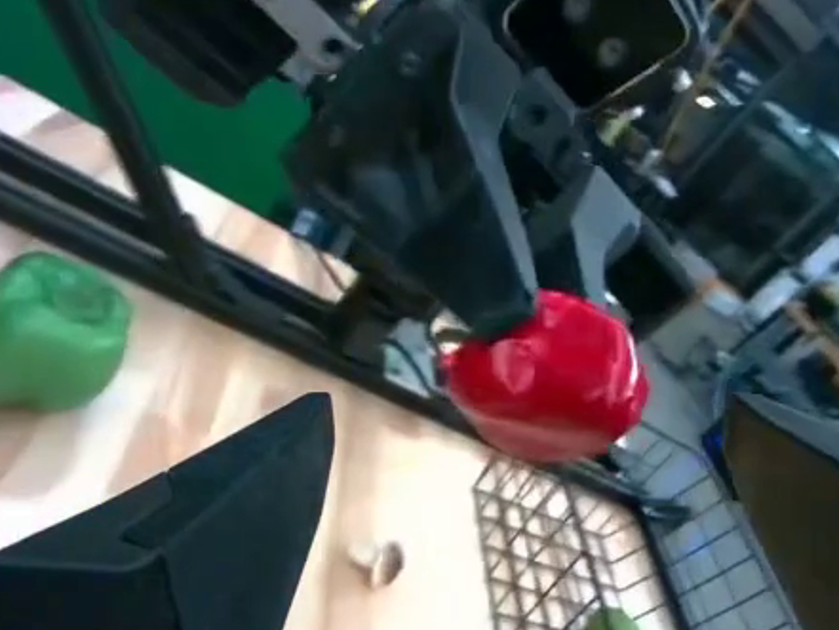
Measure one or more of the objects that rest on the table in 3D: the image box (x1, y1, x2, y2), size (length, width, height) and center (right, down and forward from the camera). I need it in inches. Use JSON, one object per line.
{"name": "small silver metal object", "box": [346, 541, 405, 588], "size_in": [1.3, 0.8, 0.9], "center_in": [-1.1, 6.4, 16.1]}

